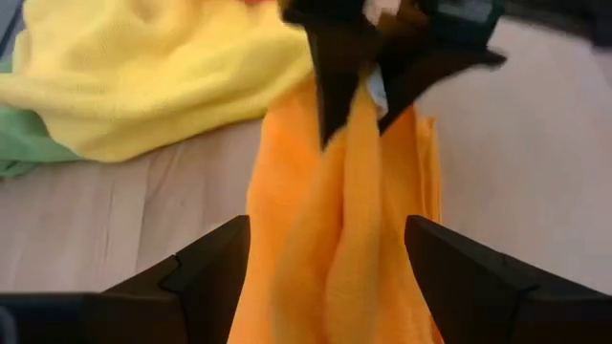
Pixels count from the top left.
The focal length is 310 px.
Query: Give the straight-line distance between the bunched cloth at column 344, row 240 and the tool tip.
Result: 0.3 in
